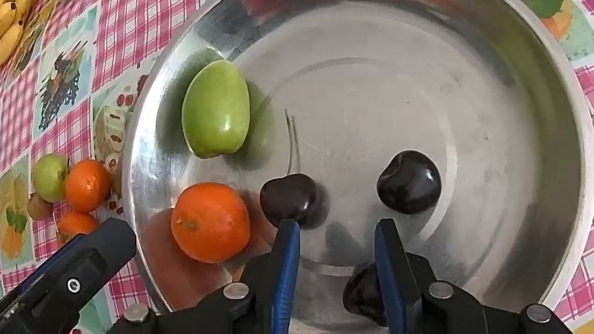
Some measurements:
Is the dark cherry seen at (408, 183)'s center x pixel coordinate greater than the orange seen at (208, 215)'s?
Answer:
Yes
If rows were numbered upward starting from the bottom edge, which of the dark cherry seen at (408, 183) or the green fruit seen at (215, 113) would be in a lower-numbered row?
Answer:
The dark cherry
If the robot must leave behind whichever item appears nearer the bottom of the photo, which of the green fruit seen at (215, 113) or the orange seen at (208, 215) does it take?
Answer:
The green fruit
